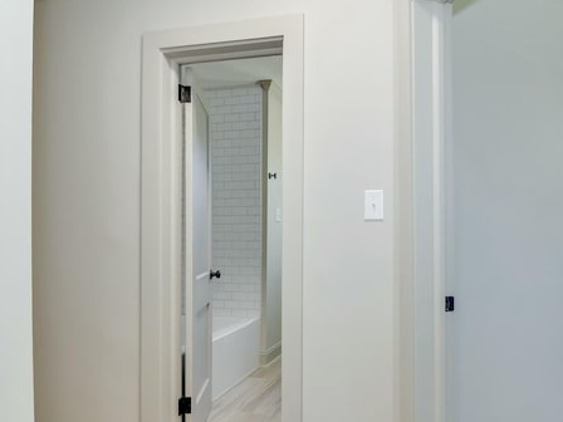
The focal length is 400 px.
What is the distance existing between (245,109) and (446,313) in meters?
3.02

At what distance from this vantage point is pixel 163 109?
2.17m

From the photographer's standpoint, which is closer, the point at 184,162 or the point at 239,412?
the point at 184,162

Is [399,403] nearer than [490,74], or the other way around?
[399,403]

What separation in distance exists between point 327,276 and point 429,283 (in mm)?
510

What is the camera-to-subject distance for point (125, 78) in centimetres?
224

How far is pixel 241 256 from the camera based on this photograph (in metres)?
3.90

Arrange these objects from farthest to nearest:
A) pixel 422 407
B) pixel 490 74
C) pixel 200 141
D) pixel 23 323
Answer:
pixel 200 141 → pixel 490 74 → pixel 422 407 → pixel 23 323

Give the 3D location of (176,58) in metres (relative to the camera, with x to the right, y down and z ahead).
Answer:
(-0.54, -0.79, 2.20)

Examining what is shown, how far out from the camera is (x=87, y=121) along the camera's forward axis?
2.29m

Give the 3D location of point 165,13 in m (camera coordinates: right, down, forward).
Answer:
(-0.58, -1.01, 2.18)

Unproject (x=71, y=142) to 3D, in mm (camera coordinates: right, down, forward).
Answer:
(-1123, -363, 2319)

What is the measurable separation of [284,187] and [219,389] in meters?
1.89

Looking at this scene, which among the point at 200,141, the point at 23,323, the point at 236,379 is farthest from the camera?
the point at 236,379

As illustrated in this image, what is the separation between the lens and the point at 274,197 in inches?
159

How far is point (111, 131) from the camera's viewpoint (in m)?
2.24

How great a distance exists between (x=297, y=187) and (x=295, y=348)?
2.44 ft

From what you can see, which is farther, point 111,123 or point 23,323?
point 111,123

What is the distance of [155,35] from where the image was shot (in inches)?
85.4

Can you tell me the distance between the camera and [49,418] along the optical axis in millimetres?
2312

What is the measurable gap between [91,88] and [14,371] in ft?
5.78

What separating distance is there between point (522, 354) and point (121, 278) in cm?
213

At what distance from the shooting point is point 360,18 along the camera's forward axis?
1.82 m
